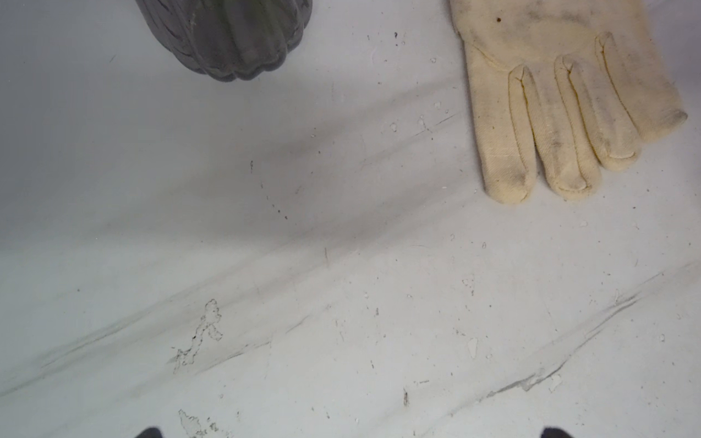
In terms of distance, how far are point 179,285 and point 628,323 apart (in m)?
0.289

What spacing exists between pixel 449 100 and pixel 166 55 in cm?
19.2

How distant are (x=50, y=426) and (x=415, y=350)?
0.730 feet

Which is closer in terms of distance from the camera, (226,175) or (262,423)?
(262,423)

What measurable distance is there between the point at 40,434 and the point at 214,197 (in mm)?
166

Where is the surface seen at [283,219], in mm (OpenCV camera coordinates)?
(-43, 1, 240)

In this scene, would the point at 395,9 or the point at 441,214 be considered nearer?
the point at 441,214

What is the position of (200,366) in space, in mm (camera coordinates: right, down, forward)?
(-92, 85, 225)

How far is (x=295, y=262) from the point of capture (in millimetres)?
236

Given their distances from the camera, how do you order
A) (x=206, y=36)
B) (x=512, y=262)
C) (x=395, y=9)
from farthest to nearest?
1. (x=395, y=9)
2. (x=512, y=262)
3. (x=206, y=36)

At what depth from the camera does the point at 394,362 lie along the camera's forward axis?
22.7 centimetres

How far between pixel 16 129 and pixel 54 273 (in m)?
0.093

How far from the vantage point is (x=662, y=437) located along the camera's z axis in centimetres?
22.2

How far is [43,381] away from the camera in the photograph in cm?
22.2

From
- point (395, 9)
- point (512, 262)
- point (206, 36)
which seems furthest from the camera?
point (395, 9)

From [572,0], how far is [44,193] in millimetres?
370

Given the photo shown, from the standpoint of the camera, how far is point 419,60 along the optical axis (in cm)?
26.0

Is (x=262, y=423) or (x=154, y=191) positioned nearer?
(x=262, y=423)

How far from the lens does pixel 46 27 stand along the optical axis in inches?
10.15

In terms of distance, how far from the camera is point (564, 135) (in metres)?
0.242

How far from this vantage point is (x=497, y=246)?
240 millimetres

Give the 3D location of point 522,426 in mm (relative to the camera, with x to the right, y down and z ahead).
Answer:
(107, 121, 222)

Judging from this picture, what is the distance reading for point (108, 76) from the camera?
253 mm
